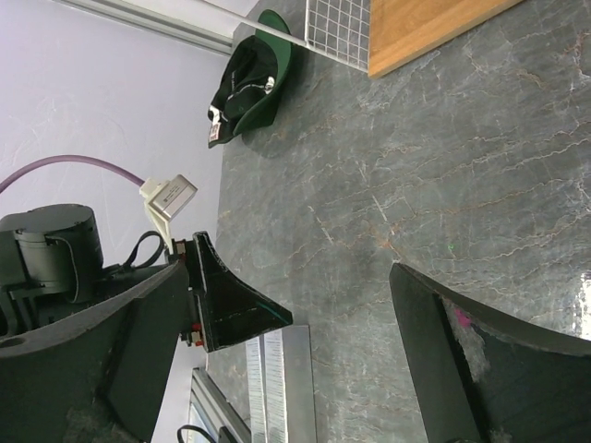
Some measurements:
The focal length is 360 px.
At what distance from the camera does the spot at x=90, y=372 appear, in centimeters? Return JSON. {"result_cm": 7.8}
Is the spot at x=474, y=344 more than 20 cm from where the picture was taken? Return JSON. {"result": false}
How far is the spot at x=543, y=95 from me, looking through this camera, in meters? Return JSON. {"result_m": 0.218}
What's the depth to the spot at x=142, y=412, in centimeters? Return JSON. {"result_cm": 10.5}
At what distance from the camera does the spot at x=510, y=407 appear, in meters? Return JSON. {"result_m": 0.069}
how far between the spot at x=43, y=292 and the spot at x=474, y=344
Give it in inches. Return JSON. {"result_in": 11.6}
